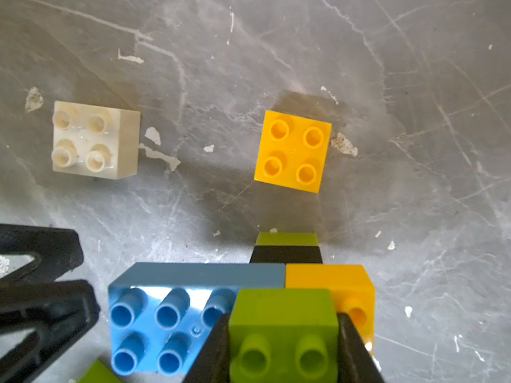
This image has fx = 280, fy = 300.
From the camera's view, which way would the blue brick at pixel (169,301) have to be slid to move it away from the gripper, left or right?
Left.
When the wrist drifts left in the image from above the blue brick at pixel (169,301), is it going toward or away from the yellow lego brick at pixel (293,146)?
Away from.
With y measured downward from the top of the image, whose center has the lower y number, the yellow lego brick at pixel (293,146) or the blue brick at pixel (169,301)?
The yellow lego brick.
